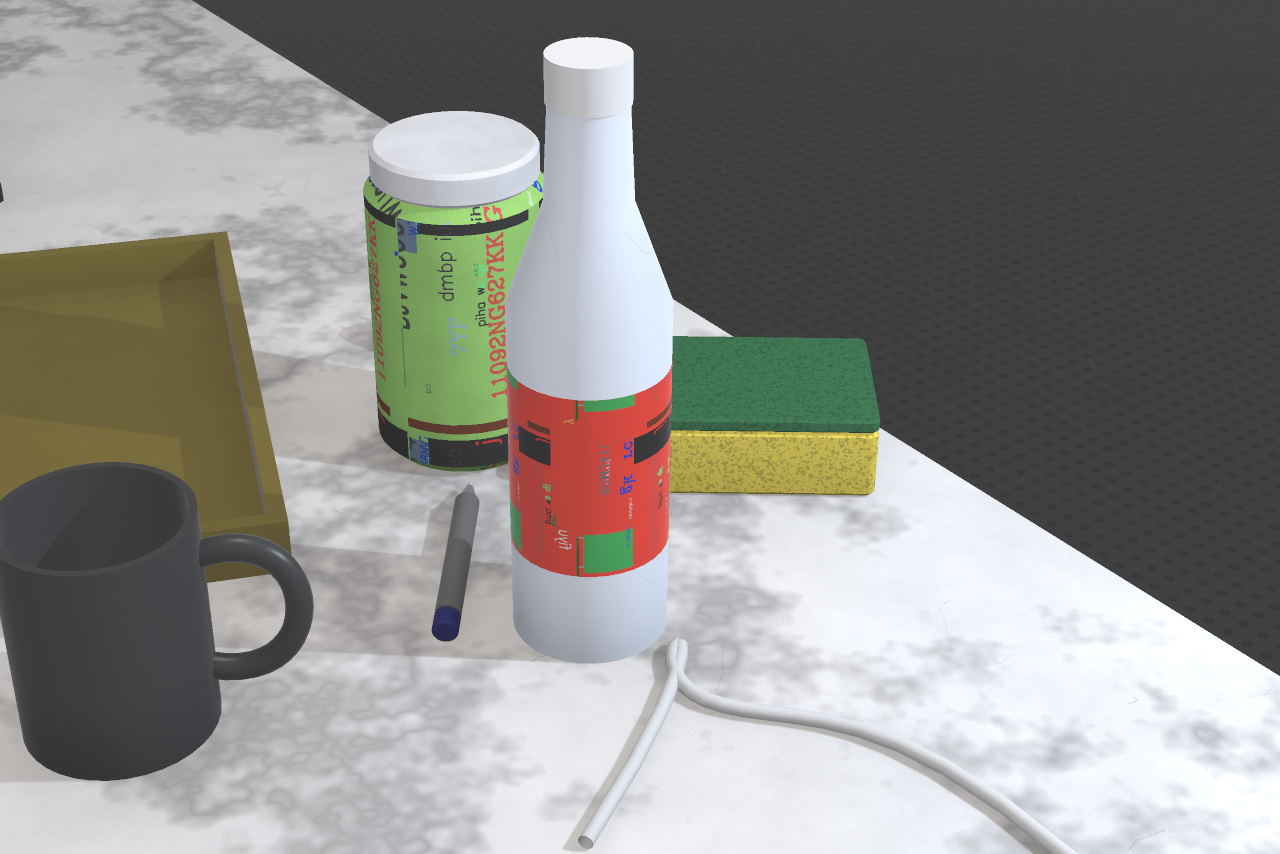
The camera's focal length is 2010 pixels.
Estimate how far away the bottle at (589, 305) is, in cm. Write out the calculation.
Actual size ≈ 23.5 cm
Edges: (589, 37), (589, 663)
Size in pixels = 663 - 37 = 626 px
Distance from the camera = focal length · actual size / size in pixels = 2010 · 23.5 / 626 = 75.5 cm
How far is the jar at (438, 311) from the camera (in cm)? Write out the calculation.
Actual size ≈ 15.2 cm
Edges: (420, 464), (463, 111)
Size in pixels = √((463 - 420)² + (464 - 111)²) = 356 px
Distance from the camera = focal length · actual size / size in pixels = 2010 · 15.2 / 356 = 85.8 cm
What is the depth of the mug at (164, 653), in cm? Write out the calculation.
Actual size ≈ 10.6 cm
Edges: (129, 463), (184, 757)
Size in pixels = √((184 - 129)² + (757 - 463)²) = 299 px
Distance from the camera = focal length · actual size / size in pixels = 2010 · 10.6 / 299 = 71.3 cm
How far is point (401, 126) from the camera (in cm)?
84.4
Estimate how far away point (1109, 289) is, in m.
2.369
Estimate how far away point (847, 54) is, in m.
3.033
